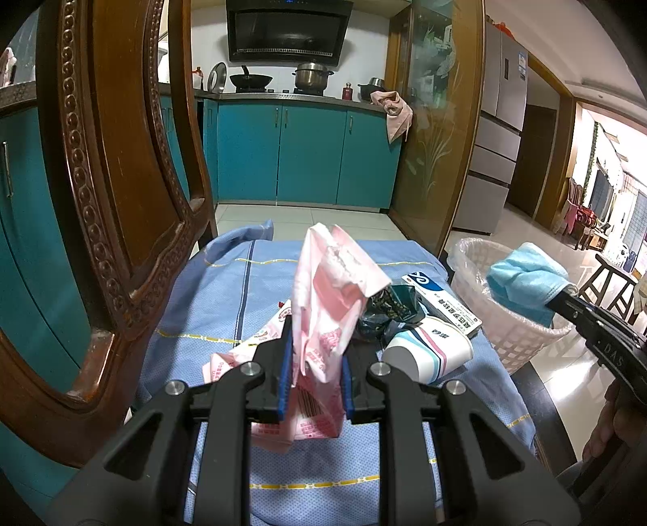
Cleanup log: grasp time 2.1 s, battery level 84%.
(1) Estimate the true distance between the tipped paper cup at column 428, row 354 and the blue cloth at column 227, row 295. Give it in cm. Answer in a sentence.
Solution: The distance of the tipped paper cup at column 428, row 354 from the blue cloth at column 227, row 295 is about 25.6 cm.
(2) I need to know which is nearer the camera, the tipped paper cup at column 428, row 354 or the crumpled pink wrapper at column 330, row 307. Answer in a sentence.
Solution: Of the tipped paper cup at column 428, row 354 and the crumpled pink wrapper at column 330, row 307, the one in front from the camera's view is the crumpled pink wrapper.
(3) Depth reading at the blue cloth at column 227, row 295? Give it in cm. Answer in a sentence.
Solution: Seen from the camera, the blue cloth at column 227, row 295 lies at a depth of 32.1 cm.
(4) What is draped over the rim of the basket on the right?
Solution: A light blue cloth
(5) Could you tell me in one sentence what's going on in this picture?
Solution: A gripper is reaching toward a few pieces of litter on a fabric-covered seat, with a waste basket beside it and a kitchen behind.
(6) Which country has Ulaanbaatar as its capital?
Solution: Ulaanbaatar is the capital of Mongolia.
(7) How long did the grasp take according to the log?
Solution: The grasp took 2.1 s.
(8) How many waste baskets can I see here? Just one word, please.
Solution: One
